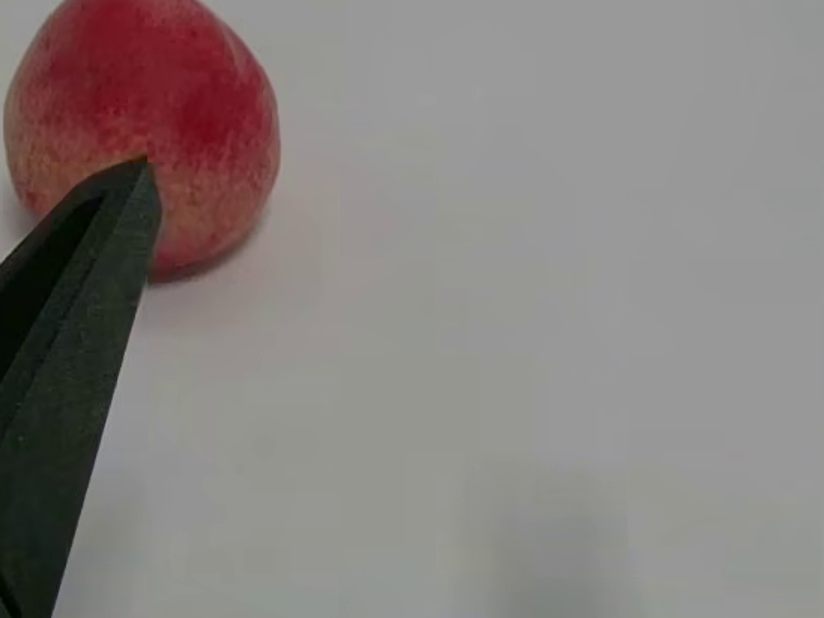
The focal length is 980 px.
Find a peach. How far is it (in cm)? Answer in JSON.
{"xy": [139, 77], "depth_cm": 23.2}
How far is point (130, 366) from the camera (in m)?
0.250
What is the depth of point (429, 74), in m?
0.370
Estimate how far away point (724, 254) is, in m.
0.305
